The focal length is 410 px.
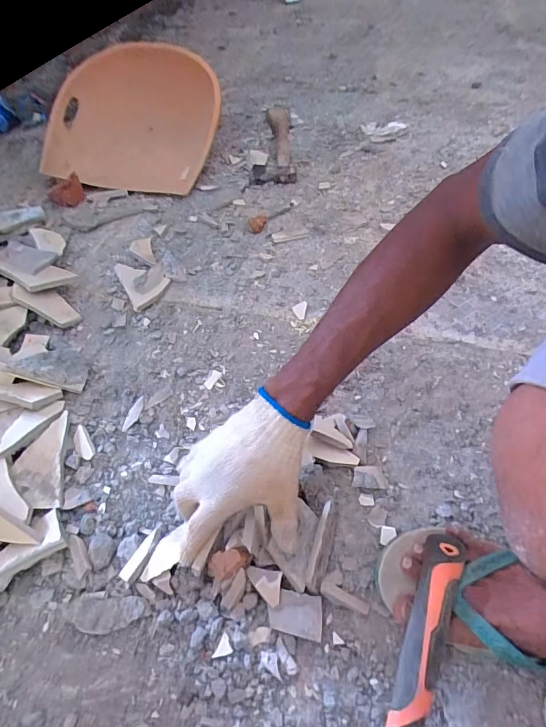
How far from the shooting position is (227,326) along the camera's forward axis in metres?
0.68

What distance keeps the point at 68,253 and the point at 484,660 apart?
82.7 centimetres

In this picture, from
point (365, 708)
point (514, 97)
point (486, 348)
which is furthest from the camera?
point (514, 97)

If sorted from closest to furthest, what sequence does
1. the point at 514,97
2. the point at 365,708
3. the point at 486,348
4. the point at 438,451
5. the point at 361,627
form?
1. the point at 365,708
2. the point at 361,627
3. the point at 438,451
4. the point at 486,348
5. the point at 514,97

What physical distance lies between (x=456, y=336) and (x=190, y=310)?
0.44 metres

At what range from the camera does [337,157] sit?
96.8 centimetres

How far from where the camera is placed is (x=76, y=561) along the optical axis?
0.46 meters

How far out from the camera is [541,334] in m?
0.67

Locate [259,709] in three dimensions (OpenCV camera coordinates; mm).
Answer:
(-13, 326, 390)

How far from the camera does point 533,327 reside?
681 mm

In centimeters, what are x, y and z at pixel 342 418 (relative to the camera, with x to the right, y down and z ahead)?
(9.5, 7.6, 57.3)

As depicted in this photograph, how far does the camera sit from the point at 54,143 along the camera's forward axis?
91.8 centimetres

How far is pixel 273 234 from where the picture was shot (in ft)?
2.60

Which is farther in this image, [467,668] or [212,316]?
[212,316]

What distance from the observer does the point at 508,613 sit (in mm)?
389

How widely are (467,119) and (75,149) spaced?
3.288ft

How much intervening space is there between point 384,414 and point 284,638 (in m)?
0.30

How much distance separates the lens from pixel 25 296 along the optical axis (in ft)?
2.12

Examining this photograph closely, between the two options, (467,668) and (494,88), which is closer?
(467,668)

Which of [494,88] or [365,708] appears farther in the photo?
[494,88]

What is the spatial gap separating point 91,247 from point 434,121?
0.95 m

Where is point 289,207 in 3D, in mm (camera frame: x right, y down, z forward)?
(34, -318, 846)

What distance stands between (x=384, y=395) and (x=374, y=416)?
0.133 feet
